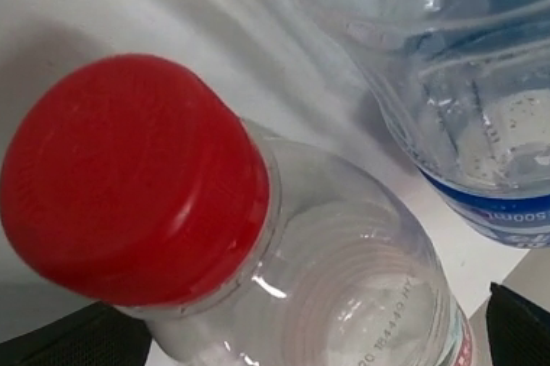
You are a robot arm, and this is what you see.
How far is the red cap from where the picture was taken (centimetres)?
~6.5 cm

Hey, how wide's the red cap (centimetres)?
~3.2 cm

